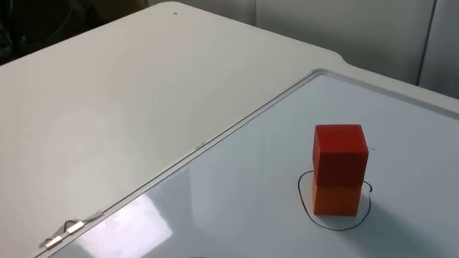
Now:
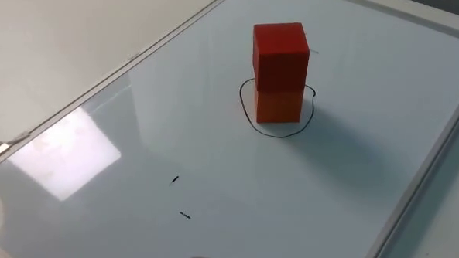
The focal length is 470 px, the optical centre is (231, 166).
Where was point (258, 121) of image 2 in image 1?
[315, 213]
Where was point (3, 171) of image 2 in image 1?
[76, 247]
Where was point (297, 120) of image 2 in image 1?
[354, 215]
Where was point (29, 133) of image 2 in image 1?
[102, 212]
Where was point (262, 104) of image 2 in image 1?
[320, 198]
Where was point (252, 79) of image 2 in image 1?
[311, 172]
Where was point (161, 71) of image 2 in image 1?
[225, 160]
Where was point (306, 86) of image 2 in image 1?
[364, 182]
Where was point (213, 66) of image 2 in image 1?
[273, 158]
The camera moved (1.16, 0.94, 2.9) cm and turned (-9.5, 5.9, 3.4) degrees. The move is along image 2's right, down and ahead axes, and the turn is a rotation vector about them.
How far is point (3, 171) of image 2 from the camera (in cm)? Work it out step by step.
Match in image 1: (76, 247)
Lens distortion: small
Corrected for the turn = (76, 247) rotated by (9.5, -5.9, -3.4) degrees = (26, 181)
Parallax in x = 26 − 3 = 23 px
Pixels from centre = 26 − 231 = -205 px
Depth = (focal length × move right − pixels from centre × move ahead) ÷ parallax = (470 × 1.16 − (-205) × 2.9) ÷ 23 = (545.2 − (-594.5)) ÷ 23 = 1139.7 ÷ 23 = 49.6 cm
